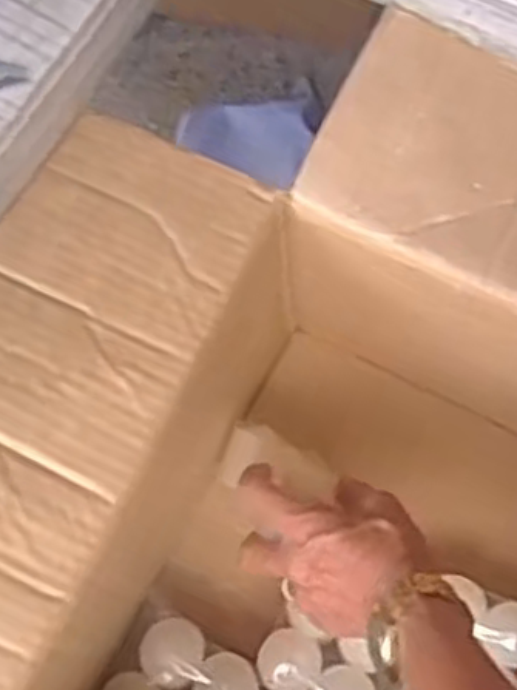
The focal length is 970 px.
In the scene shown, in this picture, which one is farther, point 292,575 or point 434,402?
point 434,402

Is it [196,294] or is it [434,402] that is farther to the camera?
[434,402]

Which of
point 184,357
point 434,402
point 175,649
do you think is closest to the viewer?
point 184,357

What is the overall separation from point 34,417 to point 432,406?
32.0 cm

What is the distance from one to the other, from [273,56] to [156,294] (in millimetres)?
894

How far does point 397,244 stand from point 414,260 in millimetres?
12

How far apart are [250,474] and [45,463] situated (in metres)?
0.137

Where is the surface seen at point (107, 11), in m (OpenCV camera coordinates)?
(-0.082, -0.180, 0.513)

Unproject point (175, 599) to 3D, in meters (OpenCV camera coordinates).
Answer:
(-0.056, 0.171, 0.667)

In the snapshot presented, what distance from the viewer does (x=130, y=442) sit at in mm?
490

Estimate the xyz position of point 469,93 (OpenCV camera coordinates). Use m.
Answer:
(0.119, -0.141, 0.533)

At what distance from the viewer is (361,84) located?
1.727 feet

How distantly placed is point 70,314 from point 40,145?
9.5 cm

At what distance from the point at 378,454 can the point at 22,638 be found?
299 millimetres

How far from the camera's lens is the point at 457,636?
436 mm

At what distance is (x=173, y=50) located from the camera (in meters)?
1.360

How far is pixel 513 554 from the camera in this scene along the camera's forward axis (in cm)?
65.3

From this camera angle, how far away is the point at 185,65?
1.351 m

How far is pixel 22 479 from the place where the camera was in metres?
0.474

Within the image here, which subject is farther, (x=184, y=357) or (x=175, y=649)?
(x=175, y=649)

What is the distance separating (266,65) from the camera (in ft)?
4.356

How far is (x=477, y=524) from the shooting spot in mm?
663

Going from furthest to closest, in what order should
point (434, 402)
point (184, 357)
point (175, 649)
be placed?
point (434, 402)
point (175, 649)
point (184, 357)
